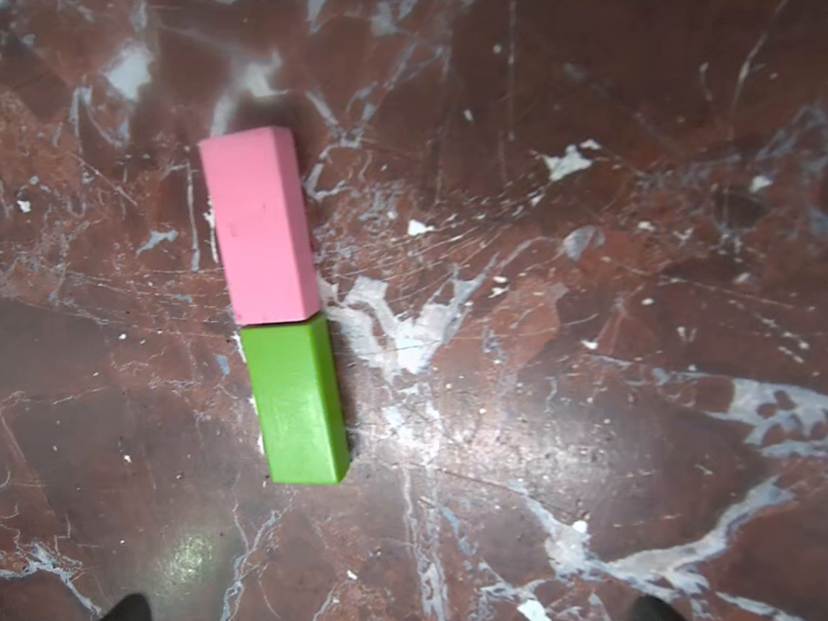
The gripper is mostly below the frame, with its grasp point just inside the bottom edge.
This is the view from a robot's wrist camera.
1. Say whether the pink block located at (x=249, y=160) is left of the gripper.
Yes.
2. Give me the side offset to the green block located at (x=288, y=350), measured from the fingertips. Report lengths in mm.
Left 37 mm.
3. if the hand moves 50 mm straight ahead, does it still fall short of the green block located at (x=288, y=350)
Yes.
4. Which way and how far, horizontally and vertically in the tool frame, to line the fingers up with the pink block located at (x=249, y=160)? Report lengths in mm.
Left 47 mm, up 62 mm.
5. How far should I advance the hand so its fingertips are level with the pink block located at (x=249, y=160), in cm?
10.6 cm.
